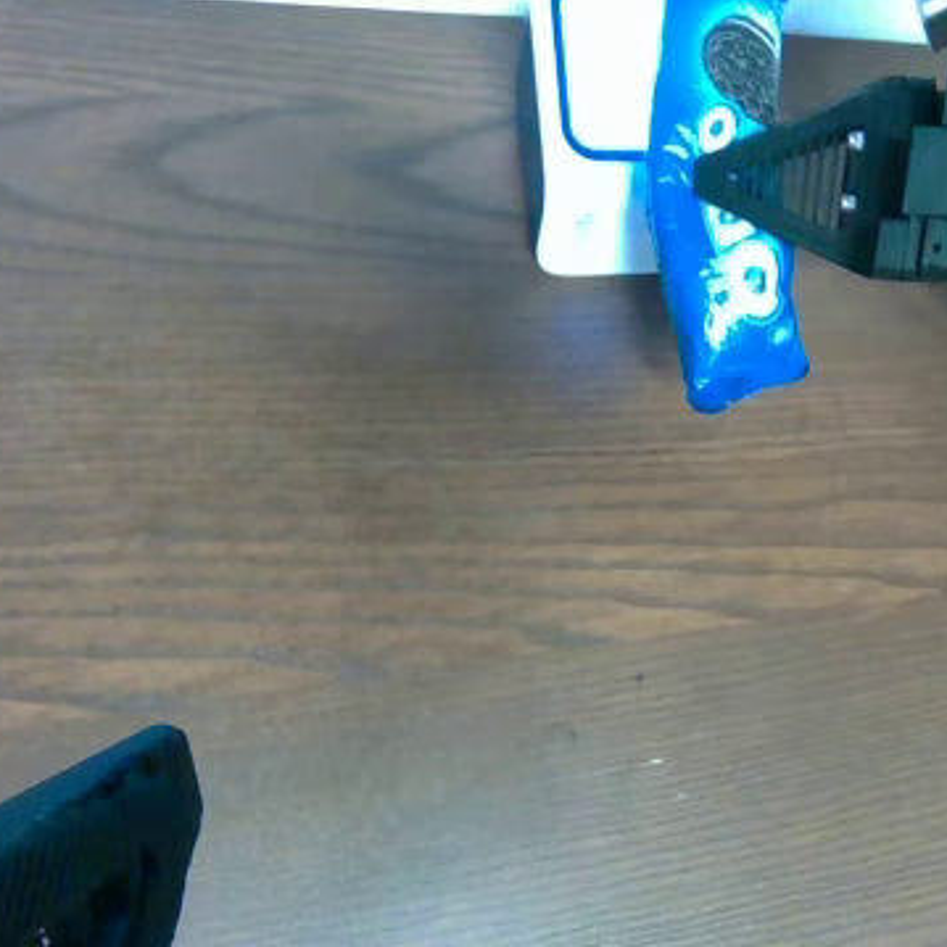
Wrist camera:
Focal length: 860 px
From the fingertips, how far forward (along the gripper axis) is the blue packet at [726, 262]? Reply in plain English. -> The approach depth from the fingertips to the blue packet at [726, 262] is about 262 mm.
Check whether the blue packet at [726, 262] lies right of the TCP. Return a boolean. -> true
